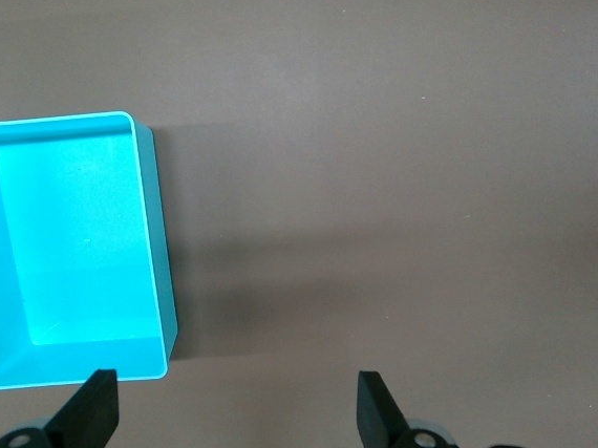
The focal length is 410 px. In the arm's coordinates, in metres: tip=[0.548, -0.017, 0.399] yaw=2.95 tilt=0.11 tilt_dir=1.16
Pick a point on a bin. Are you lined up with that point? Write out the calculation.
Bin: pixel (152, 243)
Where the gripper would land: (265, 212)
Error right in the image ≈ -0.132 m
Error up in the image ≈ -0.020 m
Image right, in the arm's axes = (cos(yaw), sin(yaw)) = (cos(2.95), sin(2.95)) = (-0.982, 0.190)
Image up, in the arm's axes = (-sin(yaw), cos(yaw)) = (-0.190, -0.982)
Move = error right × image right + error up × image up = -0.132 × (-0.982, 0.190) + (-0.020) × (-0.190, -0.982) = (0.133, -0.005) m
Goal = tip + move = (0.548, -0.017) + (0.133, -0.005) = (0.681, -0.022) m
Length of the move = √(0.133² + (-0.005)²) = 0.133 m
Lined up (within 0.02 m)? 0.133 ≥ 0.02, so no
